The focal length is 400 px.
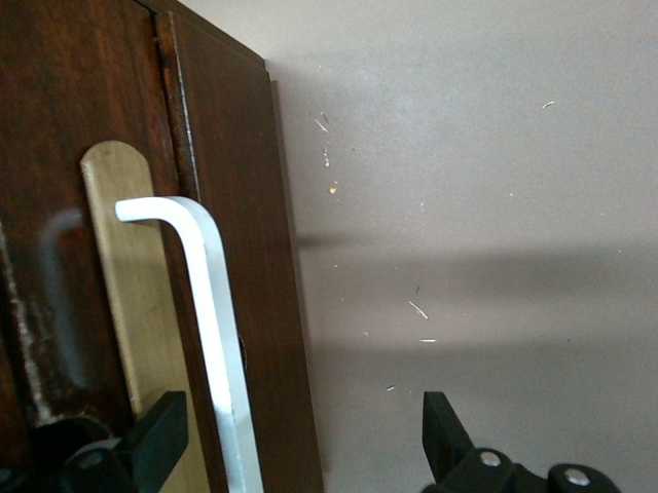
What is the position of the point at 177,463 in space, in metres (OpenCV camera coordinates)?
(-0.059, 0.081, 0.151)

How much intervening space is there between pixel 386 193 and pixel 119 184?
0.560 ft

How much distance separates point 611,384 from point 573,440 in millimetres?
46

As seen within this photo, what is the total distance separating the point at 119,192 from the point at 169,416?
78 millimetres

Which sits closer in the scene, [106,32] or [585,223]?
[106,32]

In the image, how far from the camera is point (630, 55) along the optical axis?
218 millimetres

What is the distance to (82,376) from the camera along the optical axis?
0.12 metres

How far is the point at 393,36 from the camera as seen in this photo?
0.815 ft

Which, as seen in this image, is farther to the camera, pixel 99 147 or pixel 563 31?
pixel 563 31

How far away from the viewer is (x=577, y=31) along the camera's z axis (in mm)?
222

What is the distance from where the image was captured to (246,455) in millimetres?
144

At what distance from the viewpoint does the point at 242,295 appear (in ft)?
0.68

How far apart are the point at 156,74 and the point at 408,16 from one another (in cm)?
16.1

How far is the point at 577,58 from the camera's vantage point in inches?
8.83

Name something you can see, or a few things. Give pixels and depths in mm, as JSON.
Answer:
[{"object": "white handle", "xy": [211, 319], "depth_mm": 133}]

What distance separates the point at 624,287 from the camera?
238 mm

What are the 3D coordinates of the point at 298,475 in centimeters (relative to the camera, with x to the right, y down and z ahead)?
(-2.2, 14.8, 26.1)
